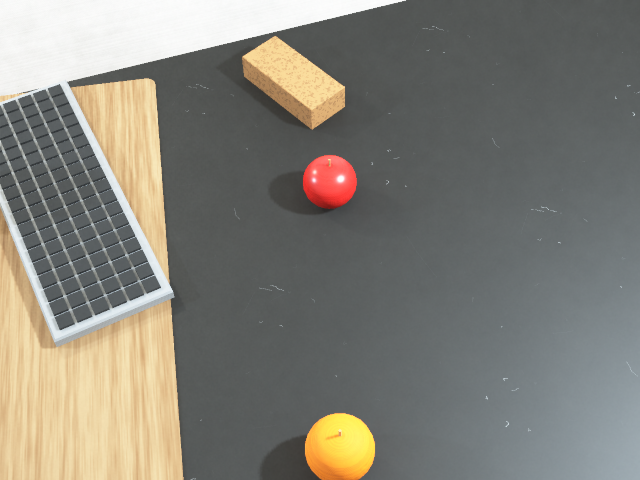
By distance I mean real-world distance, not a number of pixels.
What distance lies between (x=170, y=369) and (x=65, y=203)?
243mm

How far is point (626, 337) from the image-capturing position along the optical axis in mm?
965

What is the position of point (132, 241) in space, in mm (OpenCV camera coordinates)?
(-204, 2, 1024)

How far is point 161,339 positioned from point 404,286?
0.858 feet

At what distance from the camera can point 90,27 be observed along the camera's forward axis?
1392 millimetres

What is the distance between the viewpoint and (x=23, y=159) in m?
1.096

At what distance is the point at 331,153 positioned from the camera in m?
1.119

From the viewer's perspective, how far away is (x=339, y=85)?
1.136 m

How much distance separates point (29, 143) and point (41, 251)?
162 millimetres

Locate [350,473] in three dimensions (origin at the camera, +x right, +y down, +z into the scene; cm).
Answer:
(2.7, 20.8, 84.1)

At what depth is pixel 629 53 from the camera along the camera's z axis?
1210 mm

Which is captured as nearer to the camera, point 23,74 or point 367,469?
point 367,469

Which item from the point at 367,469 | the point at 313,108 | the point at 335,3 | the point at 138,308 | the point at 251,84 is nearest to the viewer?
the point at 367,469

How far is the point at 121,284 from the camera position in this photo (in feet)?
3.265

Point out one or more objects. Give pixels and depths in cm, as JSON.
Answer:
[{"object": "box", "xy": [294, 82], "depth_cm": 114.0}]

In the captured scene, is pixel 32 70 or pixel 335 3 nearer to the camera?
pixel 32 70

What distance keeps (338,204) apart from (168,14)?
1.775 ft

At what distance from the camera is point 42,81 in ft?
4.727
